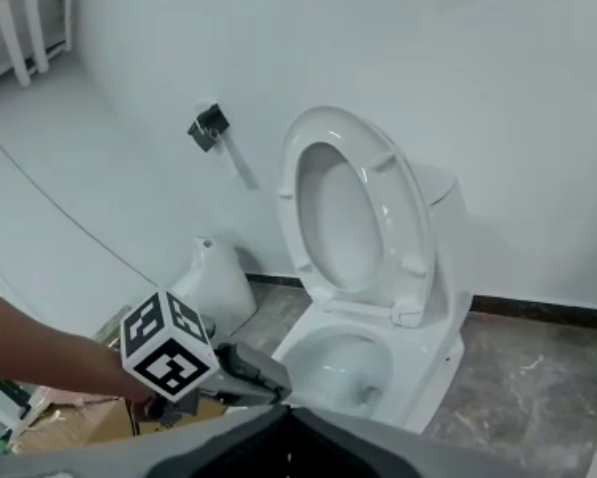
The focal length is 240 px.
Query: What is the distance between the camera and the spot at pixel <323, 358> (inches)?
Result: 23.5
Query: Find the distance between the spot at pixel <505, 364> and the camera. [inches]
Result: 21.1
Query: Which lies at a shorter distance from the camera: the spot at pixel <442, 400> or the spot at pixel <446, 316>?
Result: spot at pixel <446, 316>
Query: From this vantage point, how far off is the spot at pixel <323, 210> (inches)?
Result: 21.5
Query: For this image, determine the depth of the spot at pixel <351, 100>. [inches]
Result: 25.7
